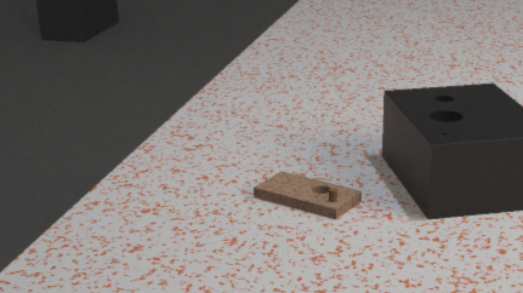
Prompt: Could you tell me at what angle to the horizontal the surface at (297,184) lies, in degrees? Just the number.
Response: 0

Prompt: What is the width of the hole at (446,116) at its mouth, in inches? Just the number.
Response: 1.1

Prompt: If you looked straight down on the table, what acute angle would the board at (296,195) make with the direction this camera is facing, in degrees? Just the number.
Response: 54

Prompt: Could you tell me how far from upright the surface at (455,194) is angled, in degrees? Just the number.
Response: 0

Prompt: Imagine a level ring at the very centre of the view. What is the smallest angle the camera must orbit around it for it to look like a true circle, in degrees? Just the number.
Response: 69

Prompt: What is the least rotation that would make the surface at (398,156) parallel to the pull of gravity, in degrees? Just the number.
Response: 0

